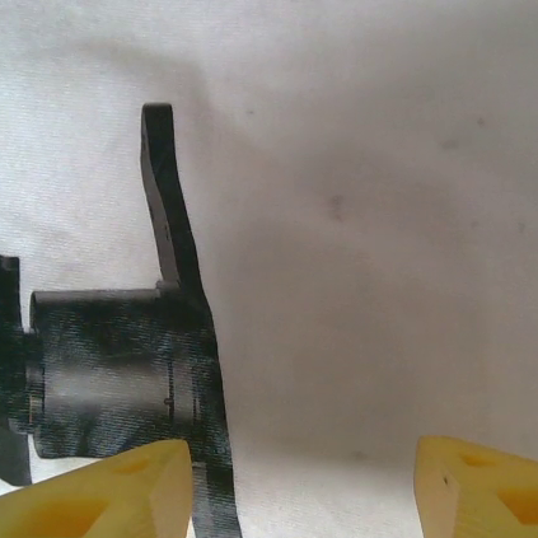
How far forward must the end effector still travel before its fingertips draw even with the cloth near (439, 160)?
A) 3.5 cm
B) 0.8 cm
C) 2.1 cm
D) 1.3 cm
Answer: A
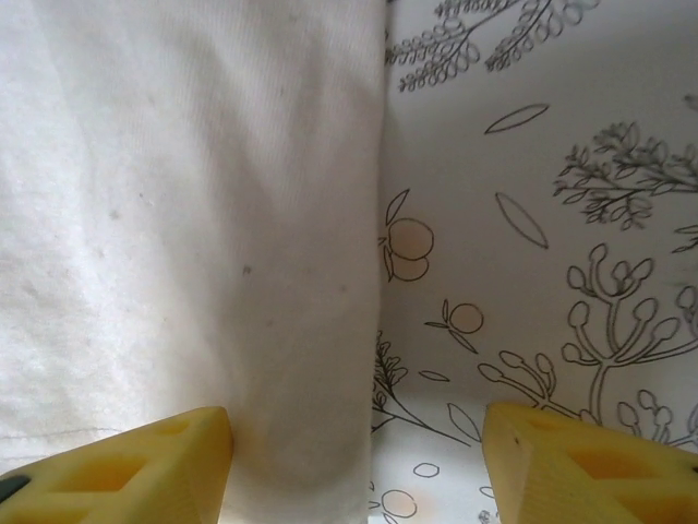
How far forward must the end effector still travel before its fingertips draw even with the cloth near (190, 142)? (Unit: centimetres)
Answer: 1.7 cm
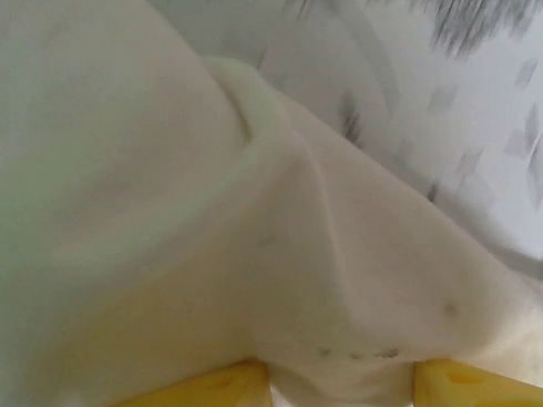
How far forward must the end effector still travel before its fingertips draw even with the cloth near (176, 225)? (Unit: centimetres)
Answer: 0.6 cm
